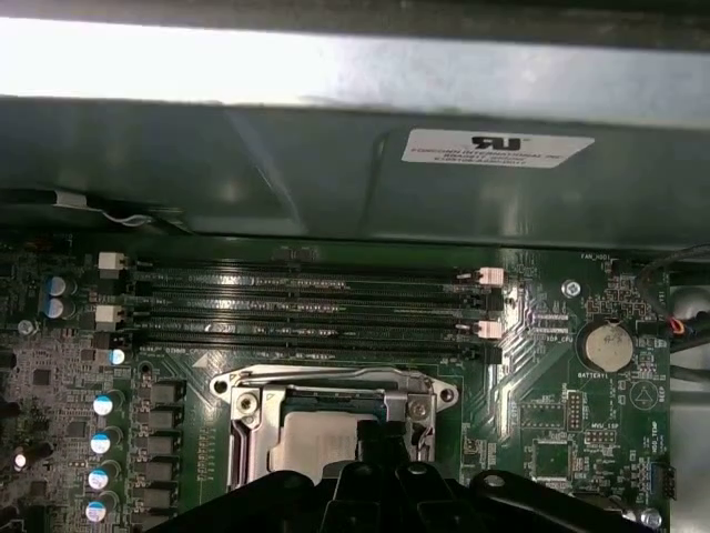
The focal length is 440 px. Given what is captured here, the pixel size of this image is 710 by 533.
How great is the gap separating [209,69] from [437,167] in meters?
0.060

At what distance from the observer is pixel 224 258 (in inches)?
7.27

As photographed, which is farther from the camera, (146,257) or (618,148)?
(146,257)

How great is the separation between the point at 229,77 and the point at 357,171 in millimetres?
58

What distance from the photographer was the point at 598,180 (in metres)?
0.093

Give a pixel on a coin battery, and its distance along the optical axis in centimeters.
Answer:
[608,347], 18.0 centimeters

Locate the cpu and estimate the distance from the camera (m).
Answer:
[304,445], 0.174 m

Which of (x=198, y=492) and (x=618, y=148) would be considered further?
(x=198, y=492)

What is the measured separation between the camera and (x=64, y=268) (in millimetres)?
184

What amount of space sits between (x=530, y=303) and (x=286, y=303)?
10.3cm

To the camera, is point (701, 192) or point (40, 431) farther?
point (40, 431)

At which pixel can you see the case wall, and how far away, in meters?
(333, 167), 0.092 meters

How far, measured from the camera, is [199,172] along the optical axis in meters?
0.113

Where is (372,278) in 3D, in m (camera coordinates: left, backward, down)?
(-0.008, -0.184, 0.003)

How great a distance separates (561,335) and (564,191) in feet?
0.335

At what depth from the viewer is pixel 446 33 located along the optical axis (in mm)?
38

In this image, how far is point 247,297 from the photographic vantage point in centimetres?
18.3

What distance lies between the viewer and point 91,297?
0.600ft

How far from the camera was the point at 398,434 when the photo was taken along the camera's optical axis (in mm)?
139

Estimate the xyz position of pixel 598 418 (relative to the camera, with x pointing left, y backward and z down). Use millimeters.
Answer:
(-104, -184, 62)
